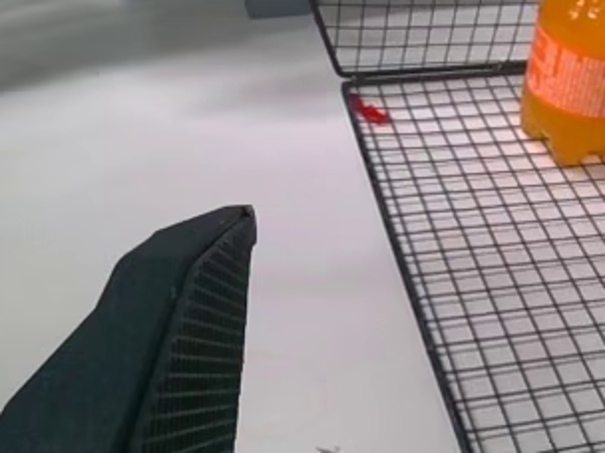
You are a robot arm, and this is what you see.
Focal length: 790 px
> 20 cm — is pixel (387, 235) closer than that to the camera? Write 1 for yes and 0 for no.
0
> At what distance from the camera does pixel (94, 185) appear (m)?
Depth: 0.368 m.
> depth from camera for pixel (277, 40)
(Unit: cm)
47.0 cm from the camera.
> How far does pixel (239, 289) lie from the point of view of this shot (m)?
Roughly 0.096 m from the viewpoint.
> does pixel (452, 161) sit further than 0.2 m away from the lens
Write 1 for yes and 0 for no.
1
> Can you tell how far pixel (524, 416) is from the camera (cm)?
The depth is 27.1 cm.
